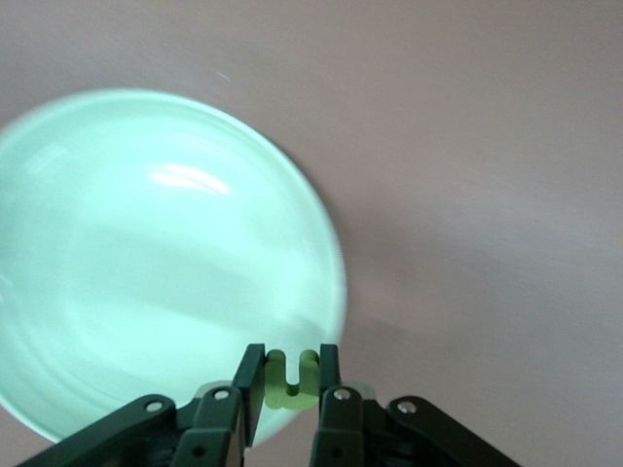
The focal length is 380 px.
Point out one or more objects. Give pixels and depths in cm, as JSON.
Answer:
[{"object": "green plate", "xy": [146, 263], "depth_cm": 21.0}, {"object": "green letter", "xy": [276, 385], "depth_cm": 15.1}]

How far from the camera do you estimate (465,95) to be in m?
0.204

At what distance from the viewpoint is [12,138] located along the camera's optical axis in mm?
177

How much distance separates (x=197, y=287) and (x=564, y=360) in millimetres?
228

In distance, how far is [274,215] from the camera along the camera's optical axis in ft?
0.661

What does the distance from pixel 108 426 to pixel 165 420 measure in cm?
1.5

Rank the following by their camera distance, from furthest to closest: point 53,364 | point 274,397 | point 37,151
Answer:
point 53,364 > point 37,151 > point 274,397

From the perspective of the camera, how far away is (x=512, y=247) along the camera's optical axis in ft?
0.721

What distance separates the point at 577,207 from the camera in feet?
0.713

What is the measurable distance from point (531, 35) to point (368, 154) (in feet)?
0.351

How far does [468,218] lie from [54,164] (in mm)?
225

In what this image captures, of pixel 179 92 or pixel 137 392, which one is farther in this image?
pixel 137 392

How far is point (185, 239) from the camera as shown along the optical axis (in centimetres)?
20.8

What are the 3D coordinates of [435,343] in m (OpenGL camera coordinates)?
(0.073, -0.065, -0.228)

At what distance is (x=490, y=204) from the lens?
0.215 m

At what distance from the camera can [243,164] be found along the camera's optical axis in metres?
0.194

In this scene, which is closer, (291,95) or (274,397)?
(274,397)

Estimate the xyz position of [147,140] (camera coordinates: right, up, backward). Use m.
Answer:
(-0.086, 0.050, -0.193)
